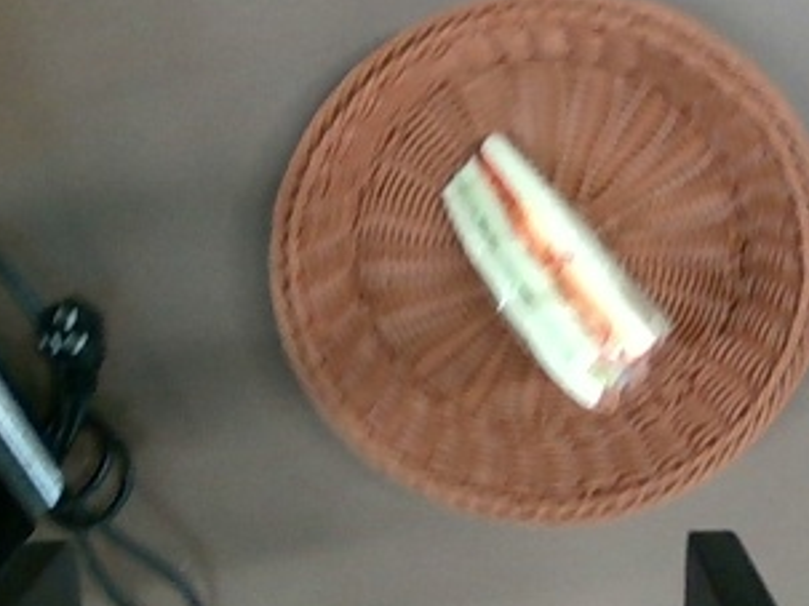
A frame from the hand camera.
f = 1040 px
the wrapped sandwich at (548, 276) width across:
6cm
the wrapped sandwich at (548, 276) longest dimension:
14cm
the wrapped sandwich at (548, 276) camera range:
50cm
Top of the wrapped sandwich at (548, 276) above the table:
12cm
